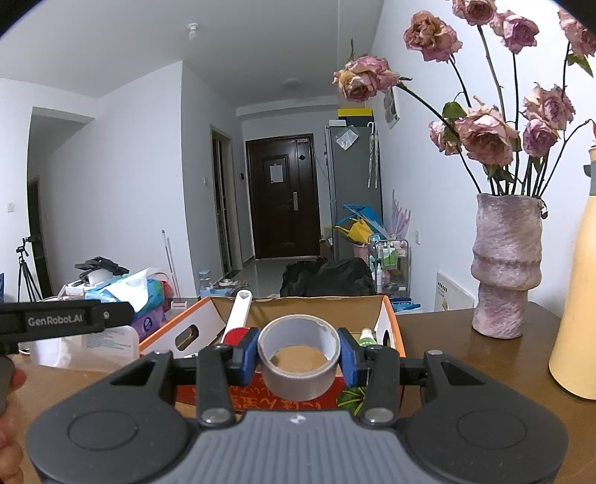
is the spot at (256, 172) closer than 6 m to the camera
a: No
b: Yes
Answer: b
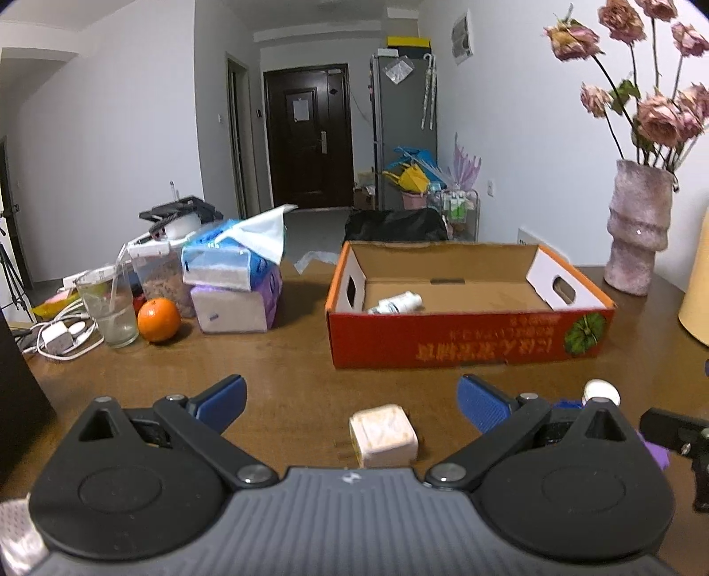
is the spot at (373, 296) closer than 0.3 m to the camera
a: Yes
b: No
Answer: b
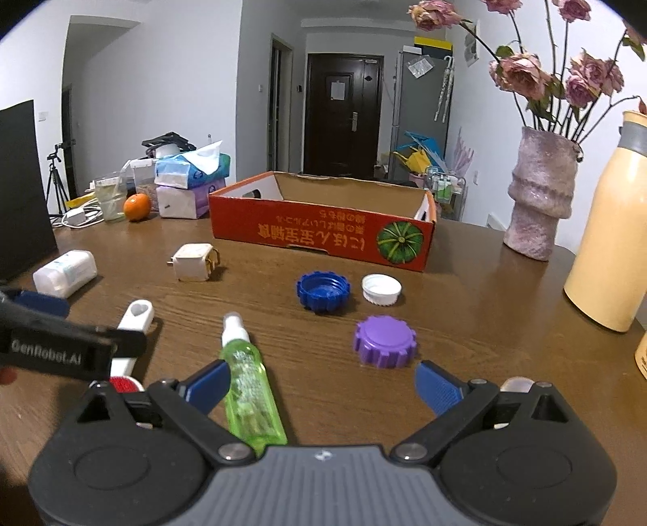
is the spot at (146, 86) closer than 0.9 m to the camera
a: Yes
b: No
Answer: b
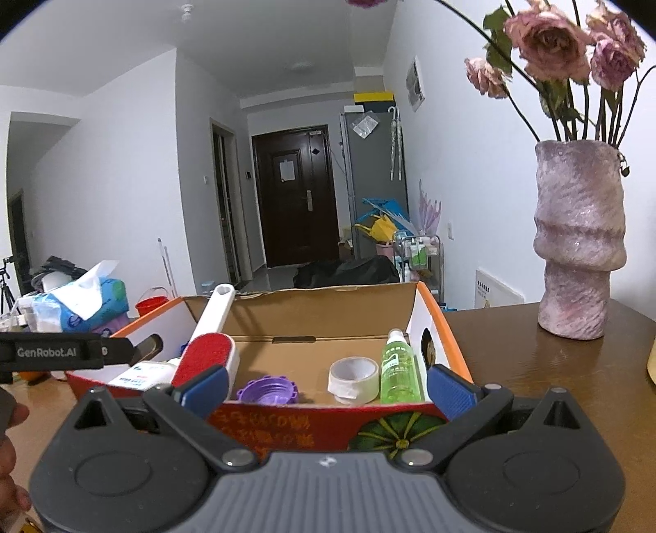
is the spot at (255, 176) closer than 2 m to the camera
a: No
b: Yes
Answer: a
